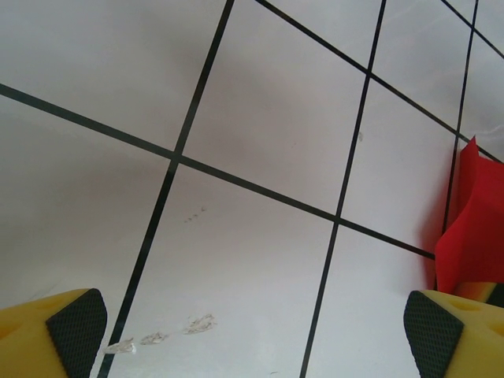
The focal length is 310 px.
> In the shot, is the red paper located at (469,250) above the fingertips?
Yes.
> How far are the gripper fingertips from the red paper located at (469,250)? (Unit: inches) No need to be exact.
8 inches, roughly.
